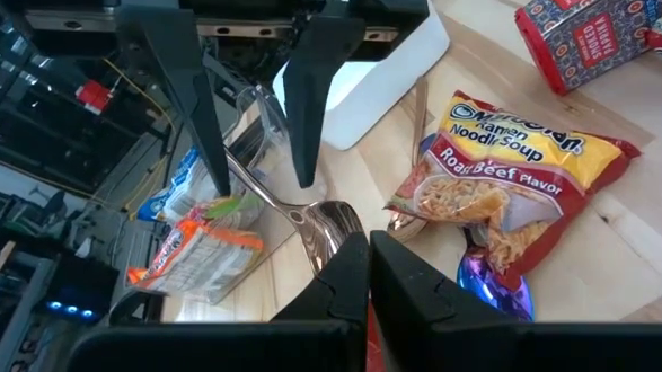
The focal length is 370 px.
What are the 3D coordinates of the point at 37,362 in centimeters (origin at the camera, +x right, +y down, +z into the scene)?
(-234.6, 141.4, 294.4)

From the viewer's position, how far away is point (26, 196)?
13.519ft

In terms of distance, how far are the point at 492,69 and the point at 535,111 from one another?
0.07 metres

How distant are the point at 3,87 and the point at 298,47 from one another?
5.11 m

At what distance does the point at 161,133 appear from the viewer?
461.3 cm

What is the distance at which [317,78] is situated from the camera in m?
0.17

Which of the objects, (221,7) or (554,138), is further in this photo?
(554,138)

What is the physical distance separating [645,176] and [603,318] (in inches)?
3.56

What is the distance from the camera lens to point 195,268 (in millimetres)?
417

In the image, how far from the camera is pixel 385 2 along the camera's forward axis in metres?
0.17

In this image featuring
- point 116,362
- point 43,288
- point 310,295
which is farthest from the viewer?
point 43,288

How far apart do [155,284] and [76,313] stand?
11.283 ft

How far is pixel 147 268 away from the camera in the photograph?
0.43m

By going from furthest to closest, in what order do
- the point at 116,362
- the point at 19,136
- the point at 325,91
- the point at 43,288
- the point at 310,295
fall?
the point at 19,136 → the point at 43,288 → the point at 325,91 → the point at 310,295 → the point at 116,362

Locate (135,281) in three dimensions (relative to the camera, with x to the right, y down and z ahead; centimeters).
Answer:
(-22.3, 10.9, 42.0)

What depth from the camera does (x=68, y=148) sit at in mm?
4345

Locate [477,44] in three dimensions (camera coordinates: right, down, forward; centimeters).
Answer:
(15.3, -14.8, 37.5)

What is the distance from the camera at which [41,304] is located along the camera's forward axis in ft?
9.66

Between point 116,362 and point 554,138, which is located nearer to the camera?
point 116,362

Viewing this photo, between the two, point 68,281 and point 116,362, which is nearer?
point 116,362

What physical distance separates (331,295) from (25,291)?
3941 mm

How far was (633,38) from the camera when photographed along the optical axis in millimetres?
240

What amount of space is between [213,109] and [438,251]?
8.15 inches
